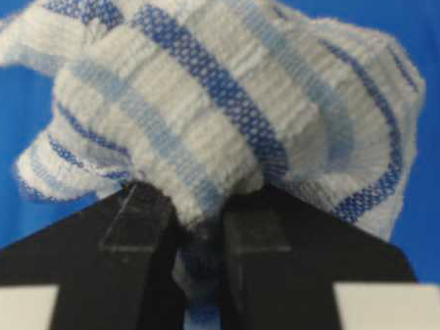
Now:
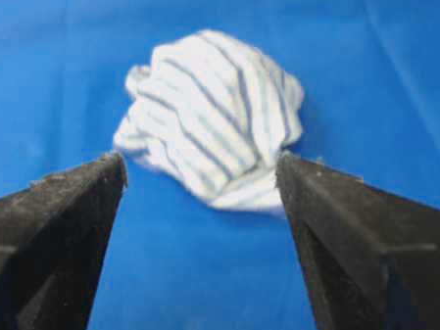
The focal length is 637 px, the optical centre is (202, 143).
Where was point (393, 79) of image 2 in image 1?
out of view
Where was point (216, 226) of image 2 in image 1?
out of view
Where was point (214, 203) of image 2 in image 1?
out of view
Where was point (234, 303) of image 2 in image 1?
out of view
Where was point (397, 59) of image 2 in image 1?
out of view
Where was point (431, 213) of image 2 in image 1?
on the gripper
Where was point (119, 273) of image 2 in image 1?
out of view
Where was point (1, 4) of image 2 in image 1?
out of view
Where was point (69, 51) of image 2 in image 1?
[40, 112]
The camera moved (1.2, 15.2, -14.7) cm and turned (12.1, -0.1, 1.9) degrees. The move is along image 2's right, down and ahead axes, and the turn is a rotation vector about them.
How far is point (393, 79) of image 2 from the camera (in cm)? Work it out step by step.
In image 1: out of view, so can't triangulate
Depth by eye ~ 51.6 cm
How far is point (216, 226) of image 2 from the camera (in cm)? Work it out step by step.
In image 1: out of view, so can't triangulate
Depth by eye ~ 40.7 cm
